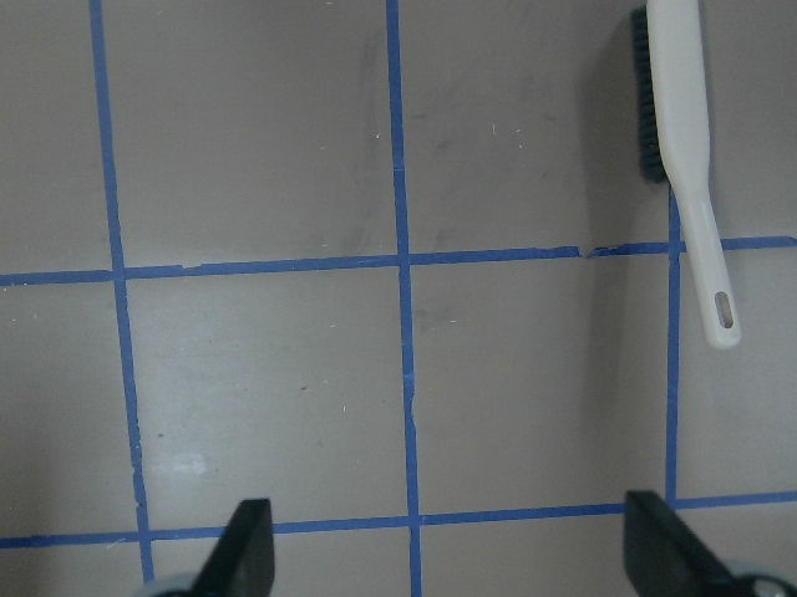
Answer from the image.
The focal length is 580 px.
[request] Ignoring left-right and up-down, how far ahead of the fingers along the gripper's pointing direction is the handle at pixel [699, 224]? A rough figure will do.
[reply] about 0.29m
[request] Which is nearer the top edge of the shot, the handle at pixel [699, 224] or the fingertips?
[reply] the handle at pixel [699, 224]
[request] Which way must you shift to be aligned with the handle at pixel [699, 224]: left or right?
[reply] right
